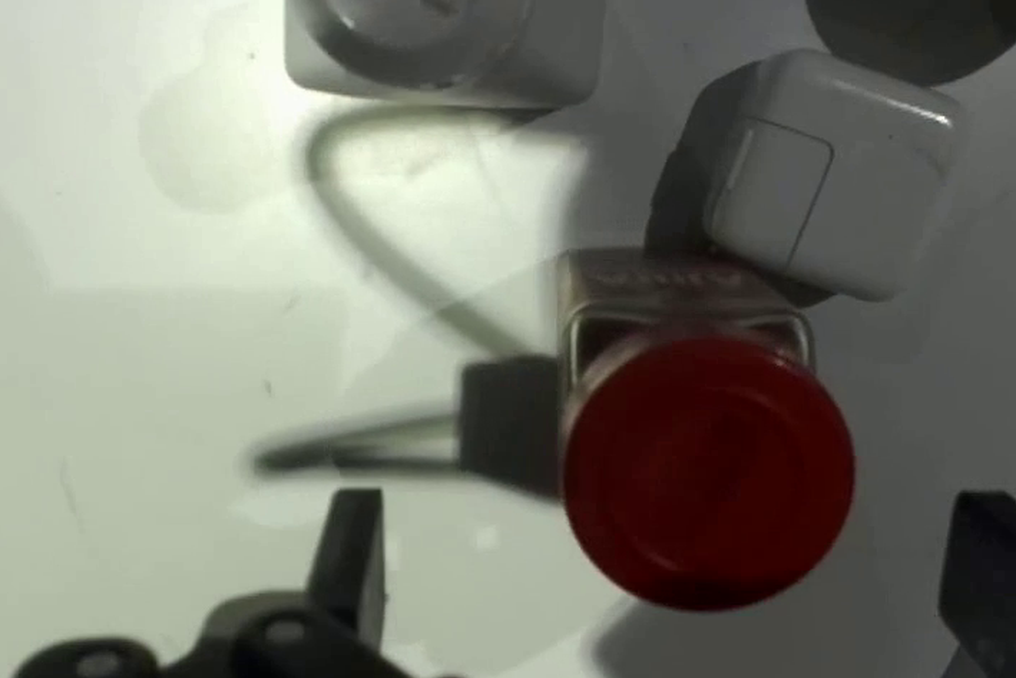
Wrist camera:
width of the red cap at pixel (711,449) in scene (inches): 1.7
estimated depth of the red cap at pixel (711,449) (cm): 15.6
